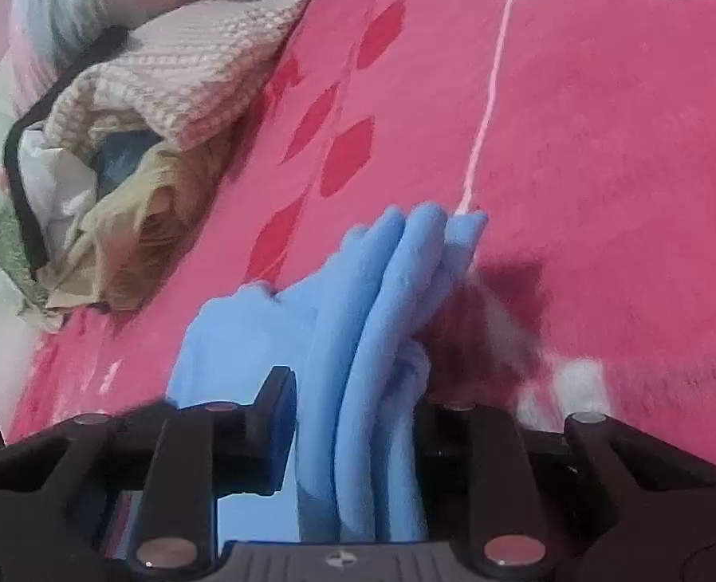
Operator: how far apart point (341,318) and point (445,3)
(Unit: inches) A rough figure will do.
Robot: 8
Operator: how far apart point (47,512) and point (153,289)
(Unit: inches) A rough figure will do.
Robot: 20
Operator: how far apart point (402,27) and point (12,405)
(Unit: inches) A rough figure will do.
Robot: 44
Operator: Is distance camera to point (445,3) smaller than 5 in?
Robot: nope
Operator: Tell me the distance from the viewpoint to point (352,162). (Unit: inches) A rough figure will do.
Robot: 11
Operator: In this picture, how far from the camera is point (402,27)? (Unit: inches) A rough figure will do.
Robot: 11
